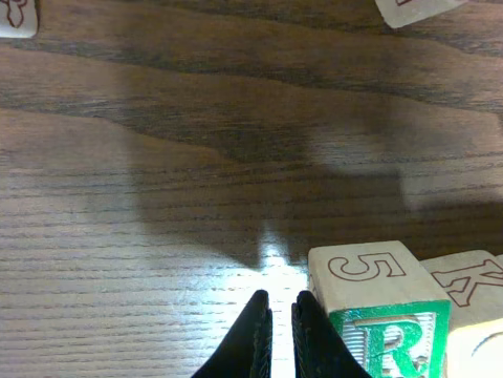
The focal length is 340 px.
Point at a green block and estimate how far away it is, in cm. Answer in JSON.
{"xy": [395, 335], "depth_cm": 7.9}
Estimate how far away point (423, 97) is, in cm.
9.4
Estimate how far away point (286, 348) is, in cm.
11.7
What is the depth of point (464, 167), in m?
0.102
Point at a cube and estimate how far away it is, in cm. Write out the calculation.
Location: (386, 303)
Edge pixels: (325, 309), (450, 309)
Size in the image = 450 − 325 = 125 px
Physical size ≈ 2.9 cm
Depth = focal length × physical size ÷ size in the image = 340 × 2.9 ÷ 125 = 7.9 cm
